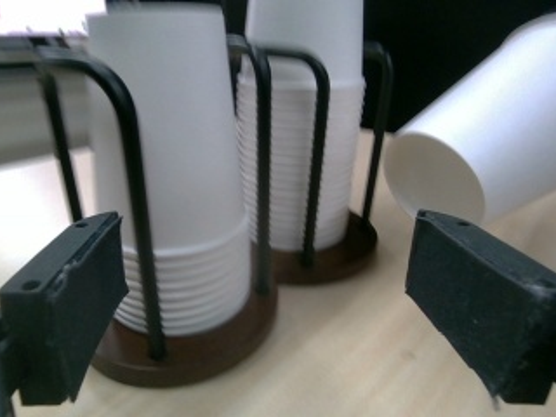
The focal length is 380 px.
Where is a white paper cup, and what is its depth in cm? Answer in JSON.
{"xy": [499, 143], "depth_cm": 15.0}
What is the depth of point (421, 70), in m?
0.708
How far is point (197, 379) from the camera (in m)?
0.160
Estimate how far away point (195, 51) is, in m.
0.133
